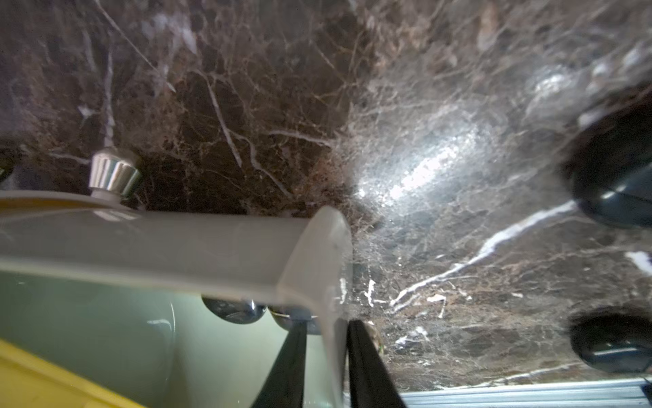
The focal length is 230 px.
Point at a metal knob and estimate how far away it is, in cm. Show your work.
Location: (116, 174)
Edges: (109, 200), (120, 149)
Size in pixels = √((120 − 109)² + (200 − 149)²) = 52 px
Actual size ≈ 3.3 cm
Depth = focal length × actual size / size in pixels = 230 × 3.3 / 52 = 14.6 cm
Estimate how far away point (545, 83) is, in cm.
8.7
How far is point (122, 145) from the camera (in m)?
0.145
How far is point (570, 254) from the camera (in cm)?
13.2
